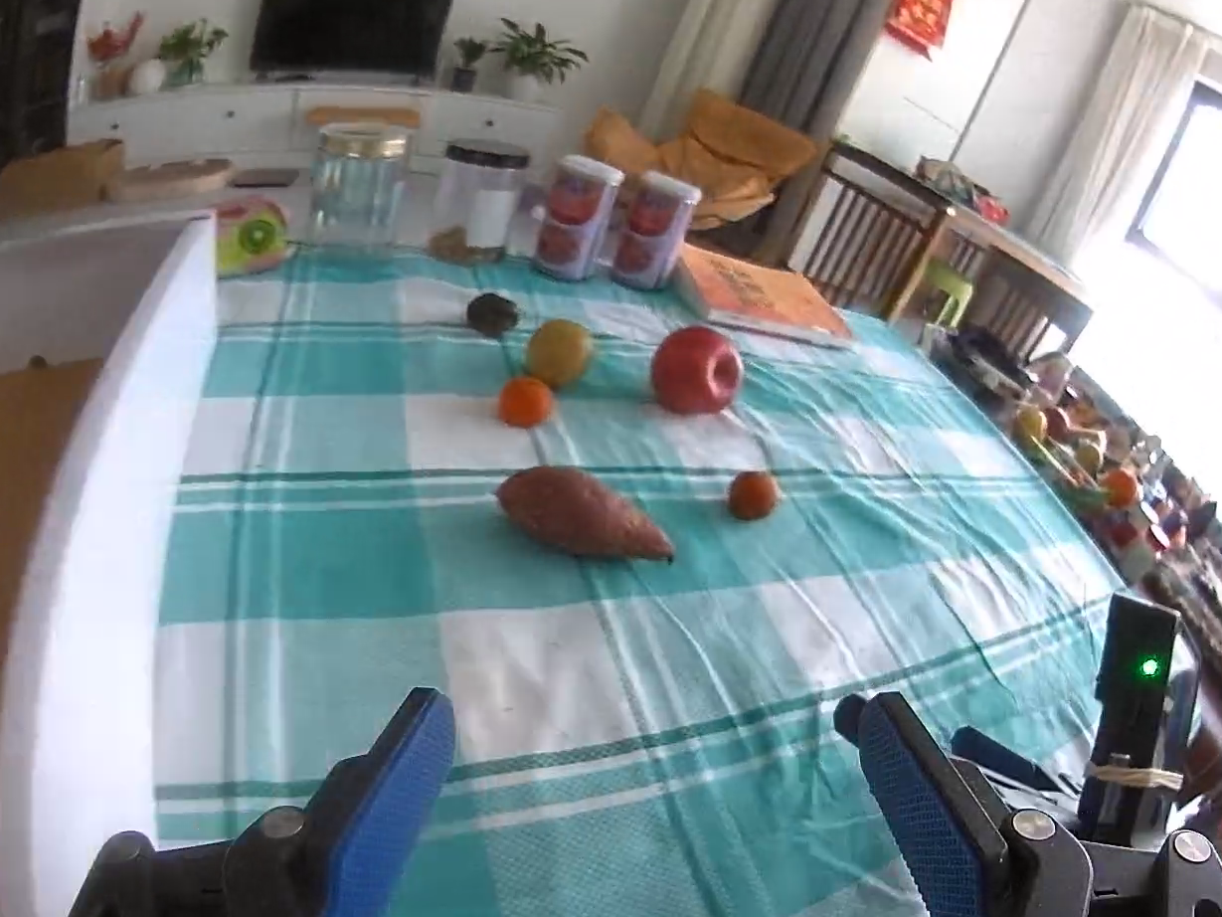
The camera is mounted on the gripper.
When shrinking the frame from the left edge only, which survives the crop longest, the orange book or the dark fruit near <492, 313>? The orange book
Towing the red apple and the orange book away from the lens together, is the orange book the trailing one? No
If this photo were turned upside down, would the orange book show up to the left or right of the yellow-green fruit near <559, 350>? Left
